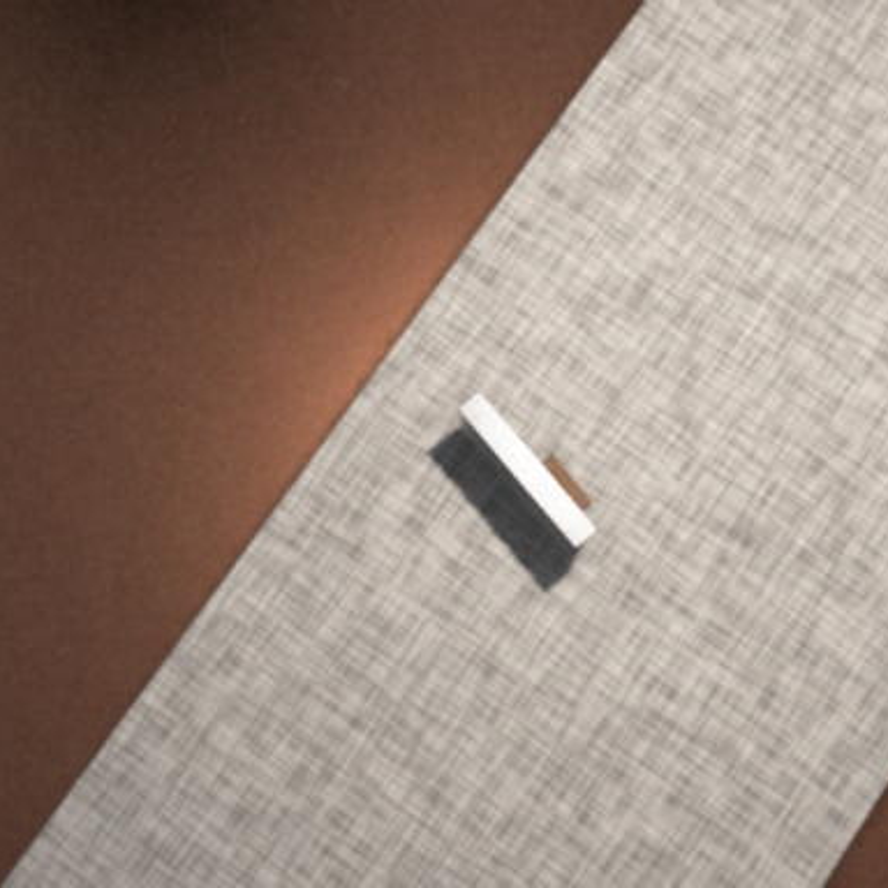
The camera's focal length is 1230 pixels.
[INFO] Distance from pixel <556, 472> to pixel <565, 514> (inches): 3.9
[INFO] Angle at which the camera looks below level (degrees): 82
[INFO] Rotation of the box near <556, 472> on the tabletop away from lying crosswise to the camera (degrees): 50
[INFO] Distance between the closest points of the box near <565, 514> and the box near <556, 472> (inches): 0.3
